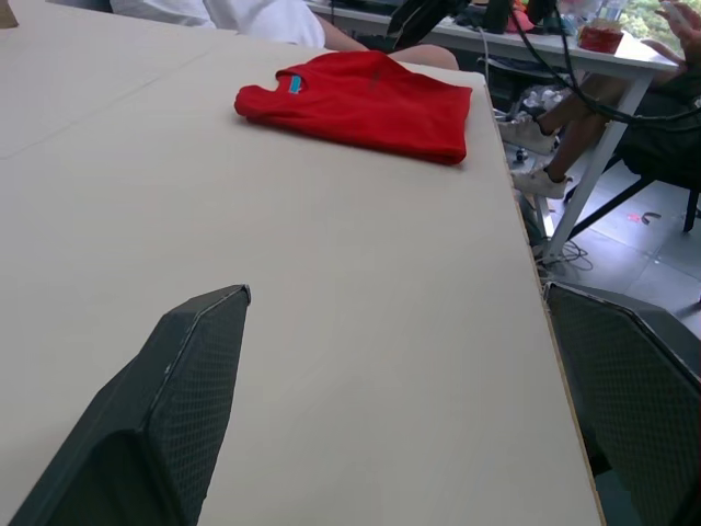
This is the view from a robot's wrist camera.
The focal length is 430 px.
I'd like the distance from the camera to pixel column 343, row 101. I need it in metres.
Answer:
approximately 0.452 m
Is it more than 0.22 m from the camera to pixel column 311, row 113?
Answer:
yes
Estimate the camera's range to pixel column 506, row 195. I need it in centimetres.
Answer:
approximately 35.8 cm
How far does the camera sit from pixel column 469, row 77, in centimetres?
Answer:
approximately 63.6 cm
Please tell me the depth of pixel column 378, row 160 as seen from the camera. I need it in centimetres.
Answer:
approximately 38.0 cm
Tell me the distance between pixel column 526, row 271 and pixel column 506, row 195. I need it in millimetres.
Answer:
approximately 100 mm
